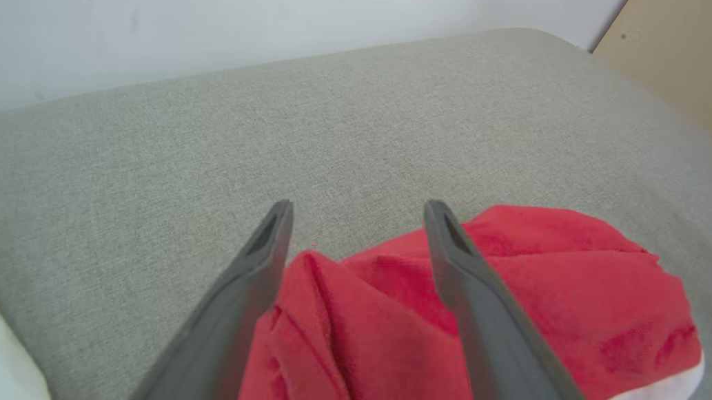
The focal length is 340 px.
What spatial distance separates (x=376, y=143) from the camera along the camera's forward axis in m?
0.265

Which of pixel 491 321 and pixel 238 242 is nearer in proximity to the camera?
pixel 491 321

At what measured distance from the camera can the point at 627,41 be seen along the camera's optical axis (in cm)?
86.3

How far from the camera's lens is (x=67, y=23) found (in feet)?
1.012

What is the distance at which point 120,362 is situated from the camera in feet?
0.486

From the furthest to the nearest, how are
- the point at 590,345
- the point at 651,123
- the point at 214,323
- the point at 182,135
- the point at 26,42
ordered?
the point at 651,123
the point at 26,42
the point at 182,135
the point at 590,345
the point at 214,323

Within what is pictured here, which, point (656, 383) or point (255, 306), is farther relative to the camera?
point (656, 383)

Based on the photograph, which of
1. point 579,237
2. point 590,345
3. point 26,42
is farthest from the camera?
point 26,42

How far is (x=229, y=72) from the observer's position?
0.296m

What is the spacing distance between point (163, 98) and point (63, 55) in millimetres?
171

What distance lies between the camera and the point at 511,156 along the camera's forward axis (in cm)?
29.4

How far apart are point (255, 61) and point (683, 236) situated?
0.498 meters

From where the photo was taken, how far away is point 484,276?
0.074 meters

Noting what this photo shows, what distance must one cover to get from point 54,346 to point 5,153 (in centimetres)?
14.6

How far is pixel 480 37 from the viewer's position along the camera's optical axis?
0.466 meters

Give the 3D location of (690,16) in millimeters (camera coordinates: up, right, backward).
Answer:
(433, 786, -734)

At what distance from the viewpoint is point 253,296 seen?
76mm

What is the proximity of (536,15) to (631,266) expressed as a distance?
2.375ft

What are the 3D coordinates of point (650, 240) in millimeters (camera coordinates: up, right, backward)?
(-33, 242, -265)

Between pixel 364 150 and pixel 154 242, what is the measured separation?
0.154 m

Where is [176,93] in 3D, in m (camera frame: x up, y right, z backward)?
(0.086, -0.144, -0.266)

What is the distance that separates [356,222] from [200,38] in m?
0.323

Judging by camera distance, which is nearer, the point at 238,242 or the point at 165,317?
the point at 165,317
